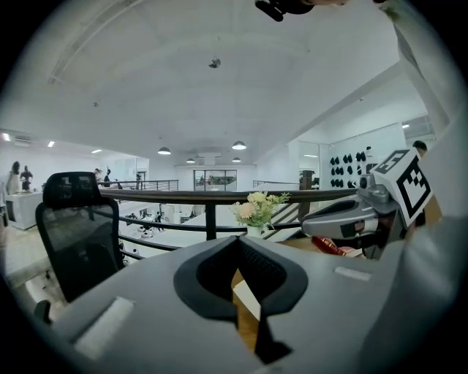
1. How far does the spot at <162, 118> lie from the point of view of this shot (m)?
approx. 3.10 m
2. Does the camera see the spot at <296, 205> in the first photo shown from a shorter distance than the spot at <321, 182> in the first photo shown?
yes
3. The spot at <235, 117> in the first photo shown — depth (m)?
approx. 3.48 m
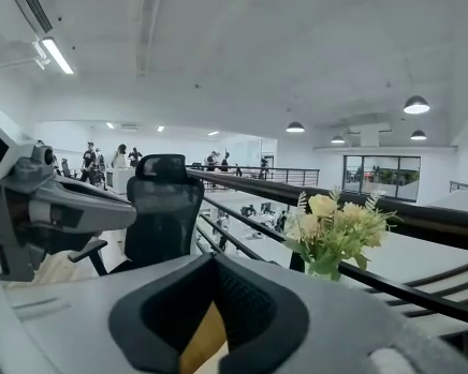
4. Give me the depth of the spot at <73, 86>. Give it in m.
approx. 2.24 m
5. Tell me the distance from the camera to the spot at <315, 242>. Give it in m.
approx. 0.23 m
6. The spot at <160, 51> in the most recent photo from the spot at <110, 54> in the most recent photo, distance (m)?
approx. 1.03 m
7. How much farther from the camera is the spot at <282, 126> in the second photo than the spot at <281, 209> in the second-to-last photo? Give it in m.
2.74 m
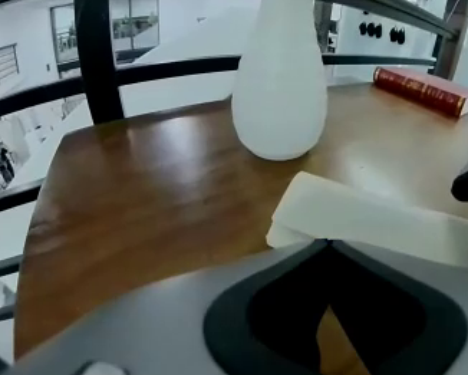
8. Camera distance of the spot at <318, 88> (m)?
approx. 0.18 m
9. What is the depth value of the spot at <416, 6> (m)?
approx. 0.40 m
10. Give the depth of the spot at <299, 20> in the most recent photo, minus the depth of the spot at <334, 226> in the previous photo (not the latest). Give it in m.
-0.07 m
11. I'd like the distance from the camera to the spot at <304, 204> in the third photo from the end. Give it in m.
approx. 2.10 m
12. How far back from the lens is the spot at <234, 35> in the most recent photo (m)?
approx. 1.64 m
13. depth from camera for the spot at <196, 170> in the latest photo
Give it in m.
approx. 0.23 m
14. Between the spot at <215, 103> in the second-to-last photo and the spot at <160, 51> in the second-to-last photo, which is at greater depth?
the spot at <215, 103> in the second-to-last photo
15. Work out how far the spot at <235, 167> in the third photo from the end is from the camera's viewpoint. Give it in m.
approx. 5.94 m
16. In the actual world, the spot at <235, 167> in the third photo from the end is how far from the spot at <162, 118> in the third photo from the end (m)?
approx. 4.06 m
